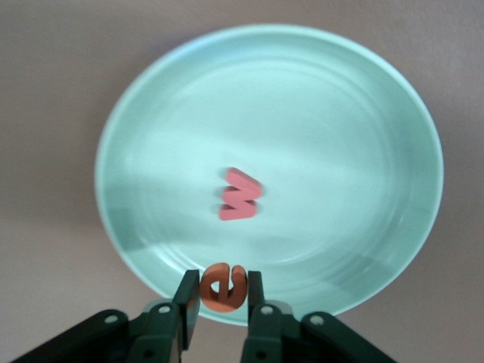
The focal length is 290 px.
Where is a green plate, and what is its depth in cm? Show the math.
Position in the image: (363, 128)
Endpoints: (99, 141), (442, 194)
Apparent span = √((442 - 99)² + (194 - 141)²) = 347 px
Physical span ≈ 19.0 cm
Depth = focal length × physical span / apparent span = 290 × 19.0 / 347 = 15.9 cm
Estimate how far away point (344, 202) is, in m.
0.193
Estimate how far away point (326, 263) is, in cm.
21.3
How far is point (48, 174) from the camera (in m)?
0.196
